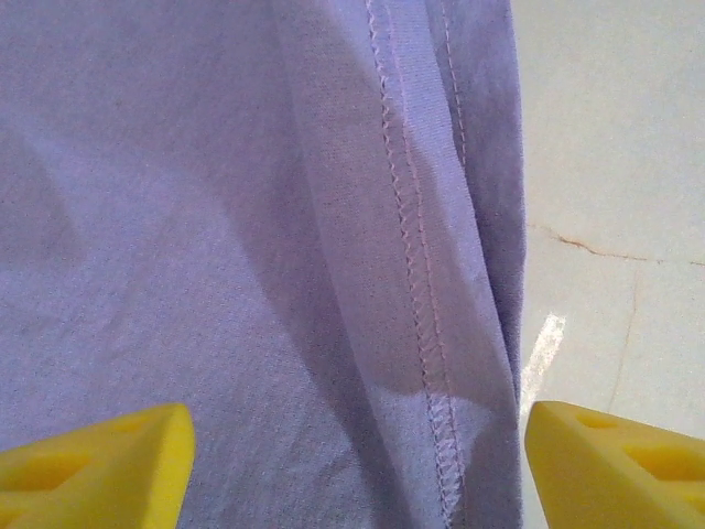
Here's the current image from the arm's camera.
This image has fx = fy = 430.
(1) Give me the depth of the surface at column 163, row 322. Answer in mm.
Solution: 124
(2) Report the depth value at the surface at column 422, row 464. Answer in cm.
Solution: 11.1
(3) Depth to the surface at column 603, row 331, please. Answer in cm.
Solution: 13.7
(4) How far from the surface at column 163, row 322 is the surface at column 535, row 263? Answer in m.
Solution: 0.116
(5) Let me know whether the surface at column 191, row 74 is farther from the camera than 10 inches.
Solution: no
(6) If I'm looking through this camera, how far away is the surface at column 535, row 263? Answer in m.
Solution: 0.140
